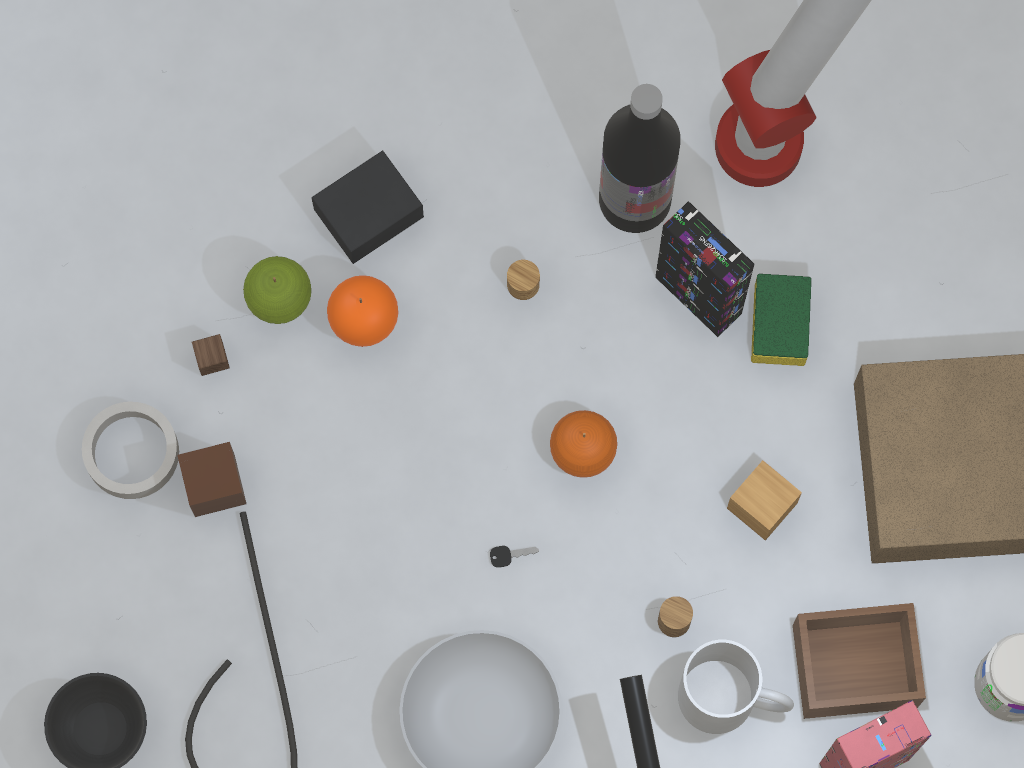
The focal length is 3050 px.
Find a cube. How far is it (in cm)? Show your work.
Location: (211, 479)
Edges: (204, 448), (219, 510)
Size in pixels = √((219 - 204)² + (510 - 448)²) = 64 px
Actual size ≈ 6.5 cm
Depth = focal length × actual size / size in pixels = 3050 × 6.5 / 64 = 309.8 cm
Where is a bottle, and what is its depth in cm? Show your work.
Location: (639, 163)
Edges: (602, 153), (677, 163)
Size in pixels = √((677 - 602)² + (163 - 153)²) = 76 px
Actual size ≈ 7.4 cm
Depth = focal length × actual size / size in pixels = 3050 × 7.4 / 76 = 297.0 cm
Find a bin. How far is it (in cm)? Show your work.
Location: (858, 660)
Edges: (797, 666), (919, 654)
Size in pixels = √((919 - 797)² + (666 - 654)²) = 123 px
Actual size ≈ 12.1 cm
Depth = focal length × actual size / size in pixels = 3050 × 12.1 / 123 = 300.0 cm
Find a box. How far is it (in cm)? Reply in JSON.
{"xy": [880, 741], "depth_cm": 285.8}
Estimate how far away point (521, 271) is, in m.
3.13
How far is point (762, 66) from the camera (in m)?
2.99
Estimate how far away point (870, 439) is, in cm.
303.5
